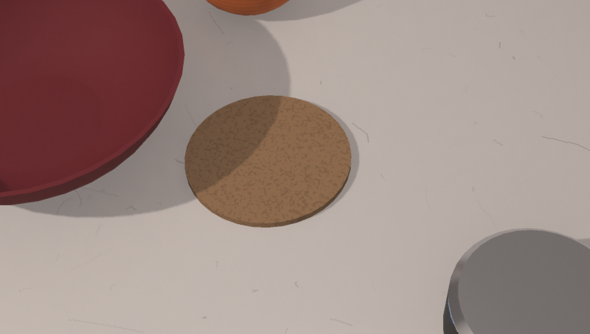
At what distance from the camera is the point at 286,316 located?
457 millimetres

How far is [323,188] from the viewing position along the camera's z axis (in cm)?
50.3

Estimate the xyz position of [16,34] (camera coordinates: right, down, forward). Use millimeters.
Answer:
(-176, -84, 573)

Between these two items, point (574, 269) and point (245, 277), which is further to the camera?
point (245, 277)

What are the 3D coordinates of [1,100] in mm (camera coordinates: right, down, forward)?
(-180, -41, 554)

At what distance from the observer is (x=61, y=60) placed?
57.3 cm

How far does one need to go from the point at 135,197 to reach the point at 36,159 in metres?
0.065

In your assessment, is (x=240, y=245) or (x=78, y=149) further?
(x=78, y=149)

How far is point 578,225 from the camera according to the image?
1.601 feet

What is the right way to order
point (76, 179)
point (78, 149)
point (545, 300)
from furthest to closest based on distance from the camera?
point (78, 149), point (76, 179), point (545, 300)

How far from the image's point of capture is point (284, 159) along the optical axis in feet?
1.698

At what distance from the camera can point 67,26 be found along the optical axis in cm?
57.4

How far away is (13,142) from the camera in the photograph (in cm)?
53.2

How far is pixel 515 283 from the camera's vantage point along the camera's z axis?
0.425 m

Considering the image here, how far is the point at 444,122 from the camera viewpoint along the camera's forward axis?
0.538m

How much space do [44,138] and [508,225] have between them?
0.889 feet

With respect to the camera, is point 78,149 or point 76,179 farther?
point 78,149

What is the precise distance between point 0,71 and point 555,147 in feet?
1.122

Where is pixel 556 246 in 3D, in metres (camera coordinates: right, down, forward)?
(0.127, 0.039, 0.438)

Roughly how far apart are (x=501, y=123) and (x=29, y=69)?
0.294m

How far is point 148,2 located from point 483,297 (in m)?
0.268

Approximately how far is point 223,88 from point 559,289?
0.793 feet

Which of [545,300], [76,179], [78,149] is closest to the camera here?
[545,300]
